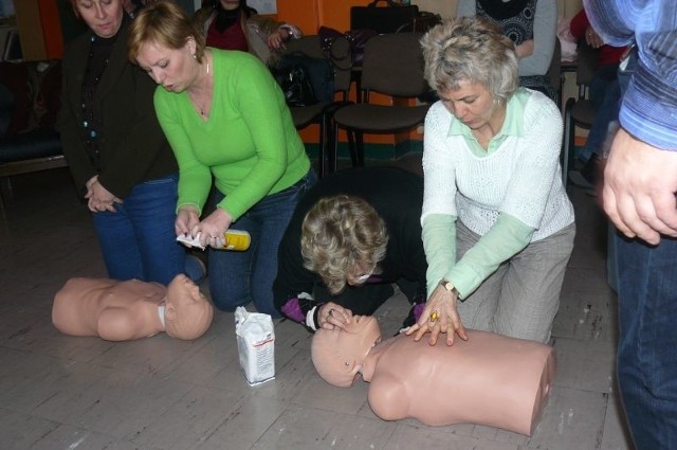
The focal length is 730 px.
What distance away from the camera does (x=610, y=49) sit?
321cm

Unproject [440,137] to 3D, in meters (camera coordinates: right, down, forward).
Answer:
(0.27, -0.24, 1.97)

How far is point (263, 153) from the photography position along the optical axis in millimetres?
2344

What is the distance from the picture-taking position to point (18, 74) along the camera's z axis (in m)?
4.60

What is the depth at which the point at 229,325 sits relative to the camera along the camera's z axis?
8.39ft

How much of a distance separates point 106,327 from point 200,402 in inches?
20.1

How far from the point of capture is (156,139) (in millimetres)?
2611

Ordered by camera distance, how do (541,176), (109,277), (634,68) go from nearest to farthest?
(634,68)
(541,176)
(109,277)

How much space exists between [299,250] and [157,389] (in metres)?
0.59

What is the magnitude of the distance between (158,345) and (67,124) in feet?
3.06

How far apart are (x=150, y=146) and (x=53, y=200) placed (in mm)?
2132

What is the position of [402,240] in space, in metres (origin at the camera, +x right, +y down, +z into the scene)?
(0.19, 0.05, 2.13)

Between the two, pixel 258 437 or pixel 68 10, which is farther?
pixel 68 10

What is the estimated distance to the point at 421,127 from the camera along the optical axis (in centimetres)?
391

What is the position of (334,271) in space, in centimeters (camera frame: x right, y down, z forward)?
(-1, 13, 198)

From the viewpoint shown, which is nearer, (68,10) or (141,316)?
(141,316)

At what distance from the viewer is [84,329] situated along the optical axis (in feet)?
8.24

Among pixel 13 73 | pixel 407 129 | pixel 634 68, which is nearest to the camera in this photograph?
pixel 634 68

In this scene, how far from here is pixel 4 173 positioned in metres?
4.20

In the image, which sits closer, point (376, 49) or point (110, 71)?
point (110, 71)

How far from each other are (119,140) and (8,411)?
994mm

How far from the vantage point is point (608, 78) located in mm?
3098

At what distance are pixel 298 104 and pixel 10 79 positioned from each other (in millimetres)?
1932
